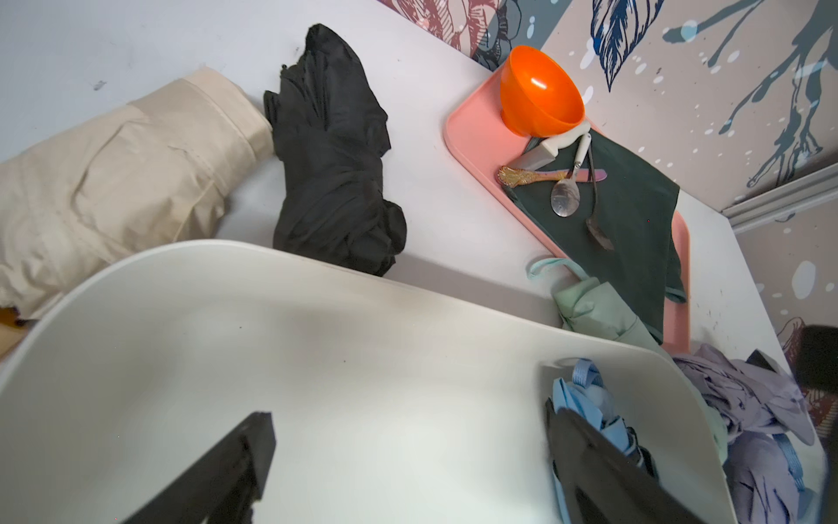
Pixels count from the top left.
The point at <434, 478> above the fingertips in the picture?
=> No.
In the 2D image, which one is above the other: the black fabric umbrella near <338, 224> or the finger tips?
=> In the 2D image, the black fabric umbrella near <338, 224> is above the finger tips.
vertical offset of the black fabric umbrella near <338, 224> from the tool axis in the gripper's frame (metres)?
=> The gripper's vertical error to the black fabric umbrella near <338, 224>, expressed in its own frame, is 0.026 m up.
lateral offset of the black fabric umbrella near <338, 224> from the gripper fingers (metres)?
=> For the black fabric umbrella near <338, 224>: 0.043 m left.
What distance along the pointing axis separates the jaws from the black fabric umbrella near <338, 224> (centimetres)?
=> 9.7 cm in the pointing direction.
